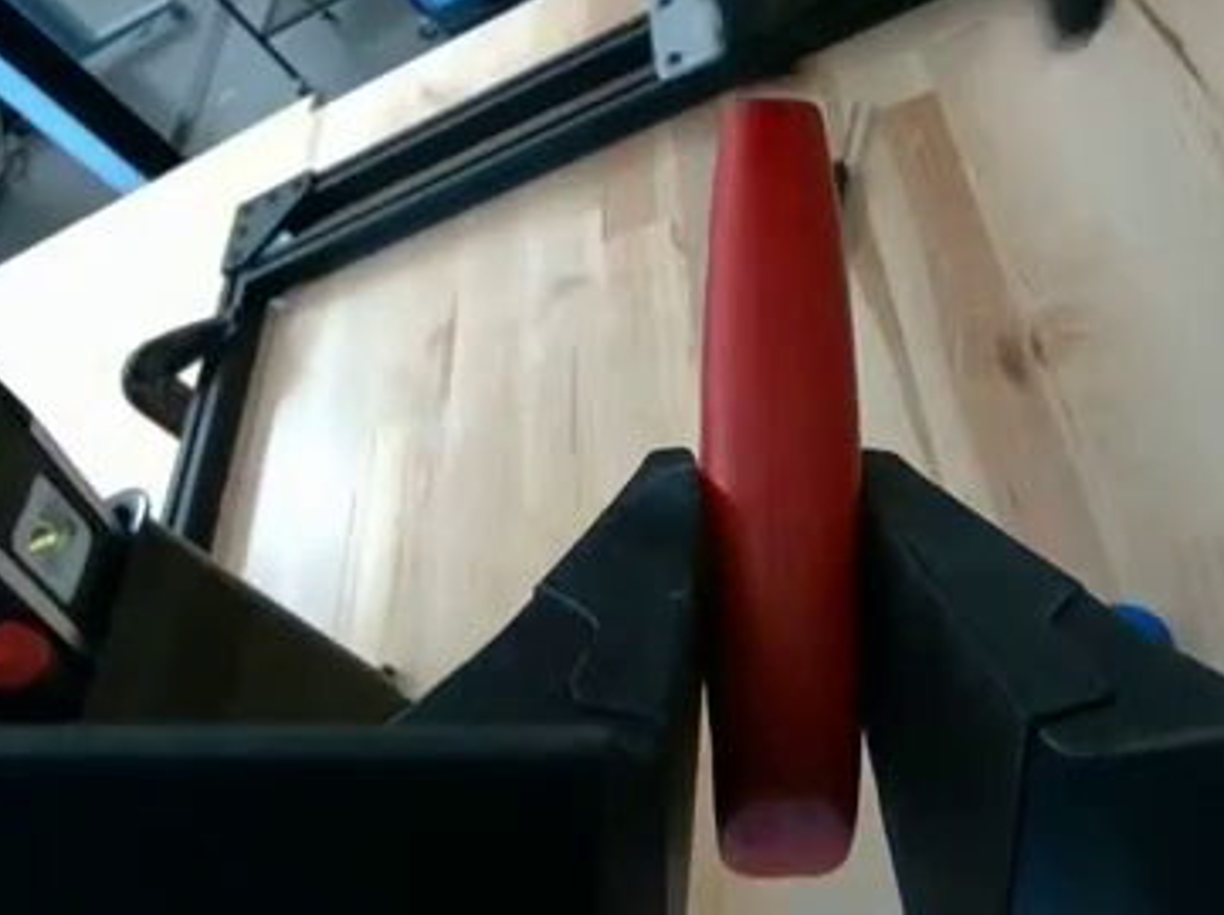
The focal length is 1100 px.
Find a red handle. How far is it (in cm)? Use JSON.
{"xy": [778, 584], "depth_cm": 8.7}
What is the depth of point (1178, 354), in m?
0.371
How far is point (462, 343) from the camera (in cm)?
55.3
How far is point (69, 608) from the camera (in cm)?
27.9
